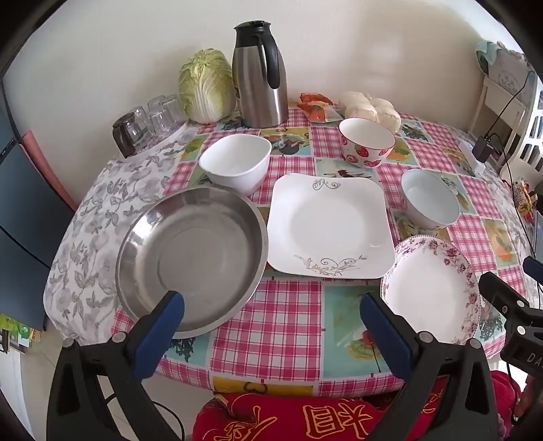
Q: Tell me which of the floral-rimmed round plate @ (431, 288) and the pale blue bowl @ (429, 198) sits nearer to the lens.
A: The floral-rimmed round plate
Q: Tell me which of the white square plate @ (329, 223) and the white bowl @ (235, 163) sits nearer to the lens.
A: The white square plate
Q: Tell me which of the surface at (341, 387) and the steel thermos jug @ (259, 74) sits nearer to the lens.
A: The surface at (341, 387)
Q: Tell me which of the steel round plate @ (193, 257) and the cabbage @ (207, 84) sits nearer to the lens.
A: The steel round plate
